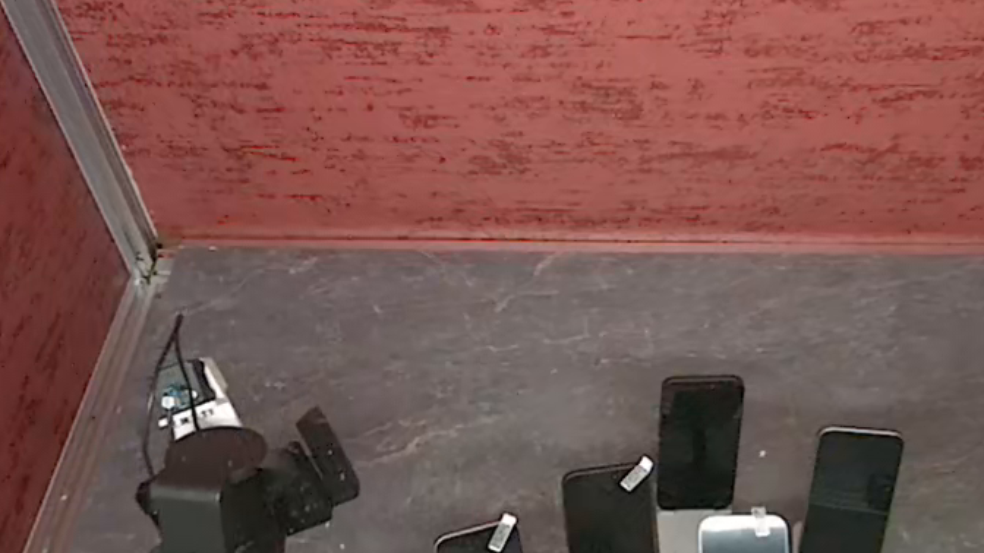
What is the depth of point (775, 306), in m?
1.188
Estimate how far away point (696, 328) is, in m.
1.166
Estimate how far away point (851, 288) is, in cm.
120.2
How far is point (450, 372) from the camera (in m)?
1.121
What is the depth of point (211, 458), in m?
0.613
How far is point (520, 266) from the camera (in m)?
1.225
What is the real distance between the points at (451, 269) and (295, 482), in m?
0.519
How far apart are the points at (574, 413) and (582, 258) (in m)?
0.216
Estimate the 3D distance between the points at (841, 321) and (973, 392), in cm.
15.9
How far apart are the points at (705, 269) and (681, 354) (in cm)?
12.8
